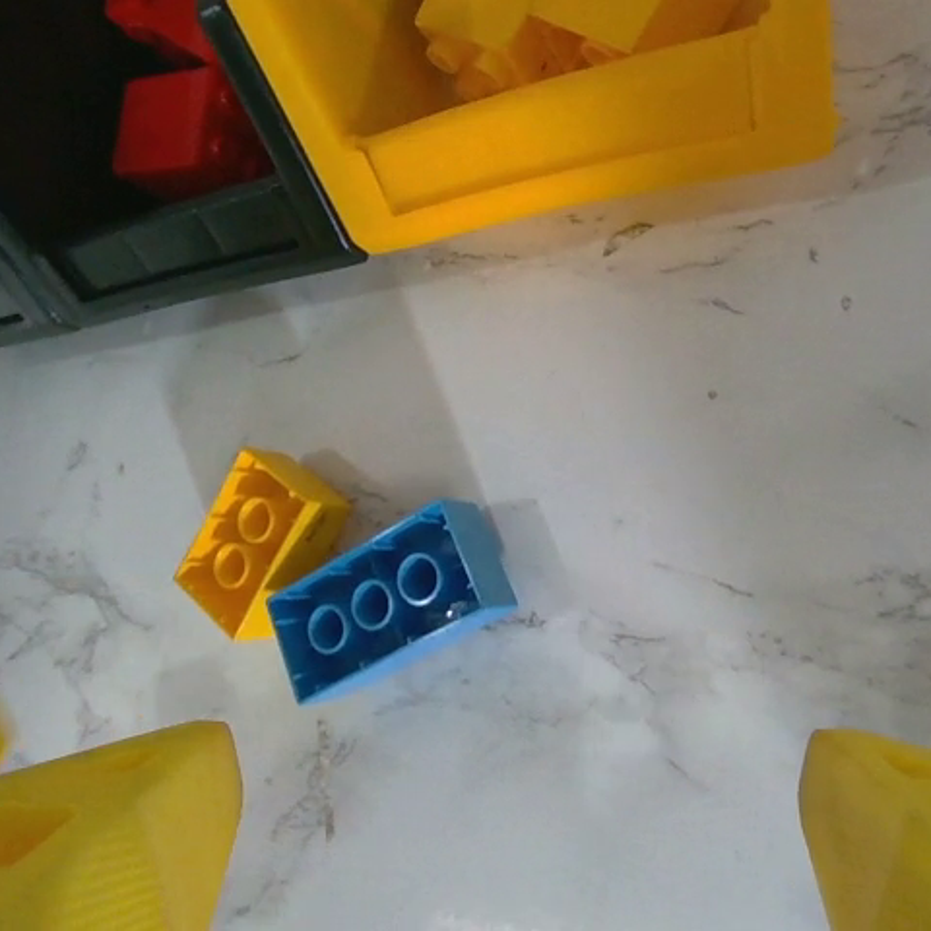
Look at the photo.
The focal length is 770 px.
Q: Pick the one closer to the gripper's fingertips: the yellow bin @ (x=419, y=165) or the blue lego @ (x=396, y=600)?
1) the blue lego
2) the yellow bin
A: 1
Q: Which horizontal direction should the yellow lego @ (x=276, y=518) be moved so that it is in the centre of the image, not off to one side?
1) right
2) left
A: 1
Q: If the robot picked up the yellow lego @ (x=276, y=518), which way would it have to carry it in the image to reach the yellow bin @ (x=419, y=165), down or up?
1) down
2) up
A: 2
